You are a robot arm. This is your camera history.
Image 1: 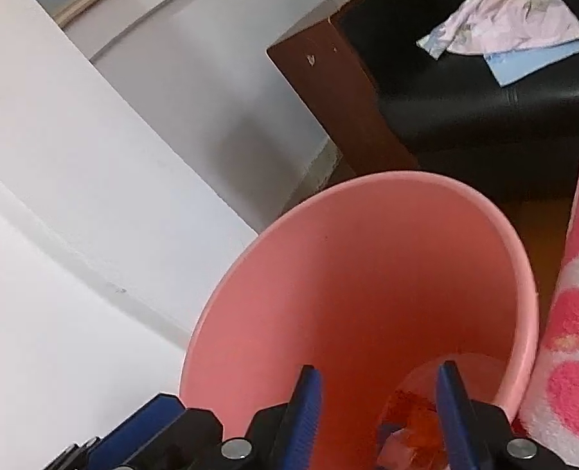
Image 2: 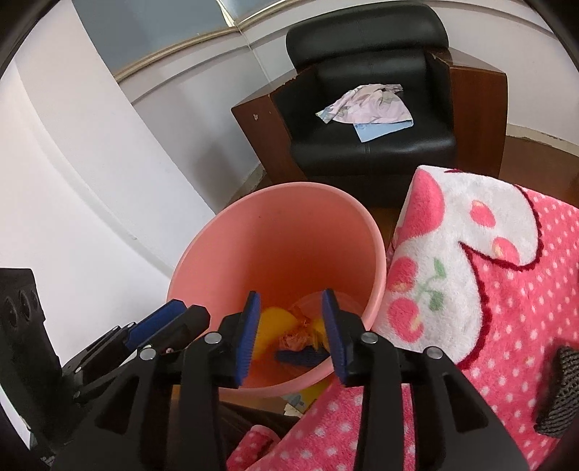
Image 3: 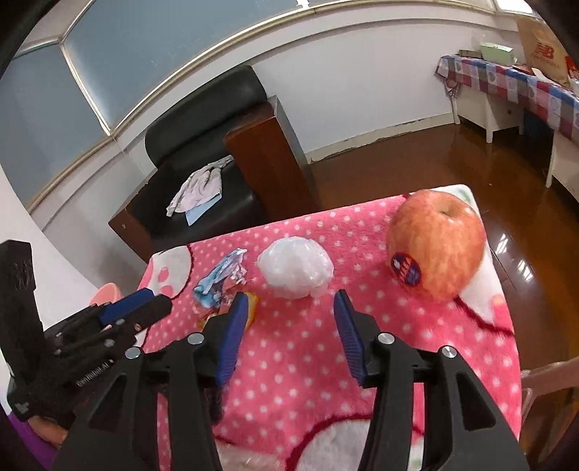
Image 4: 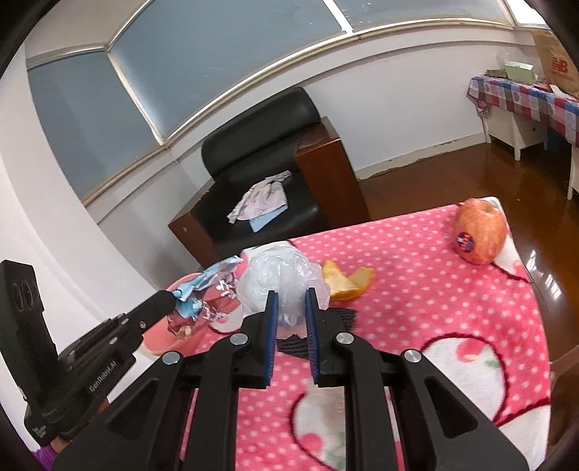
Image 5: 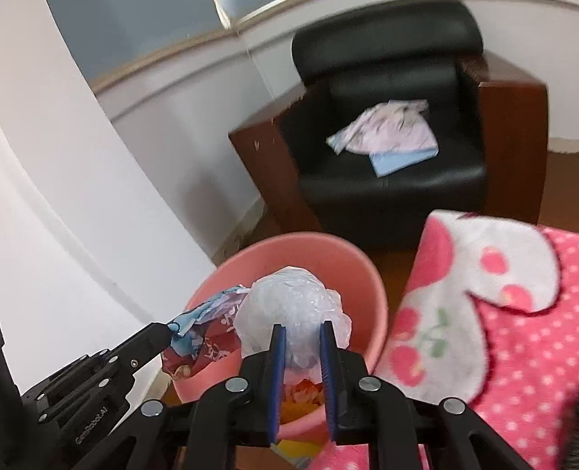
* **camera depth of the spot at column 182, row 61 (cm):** 98.1
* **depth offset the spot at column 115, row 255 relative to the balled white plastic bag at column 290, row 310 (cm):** 55.0
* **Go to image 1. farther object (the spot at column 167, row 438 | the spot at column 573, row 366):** spot at column 573, row 366
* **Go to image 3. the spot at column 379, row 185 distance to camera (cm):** 105.0
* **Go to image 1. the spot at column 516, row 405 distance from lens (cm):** 11.7
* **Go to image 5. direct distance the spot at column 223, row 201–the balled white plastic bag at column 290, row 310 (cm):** 121.3
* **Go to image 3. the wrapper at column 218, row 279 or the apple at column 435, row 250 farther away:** wrapper
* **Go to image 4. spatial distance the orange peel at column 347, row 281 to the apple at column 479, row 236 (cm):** 18.9
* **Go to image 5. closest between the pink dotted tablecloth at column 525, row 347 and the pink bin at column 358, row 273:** pink dotted tablecloth
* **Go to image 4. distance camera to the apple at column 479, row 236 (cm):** 18.5
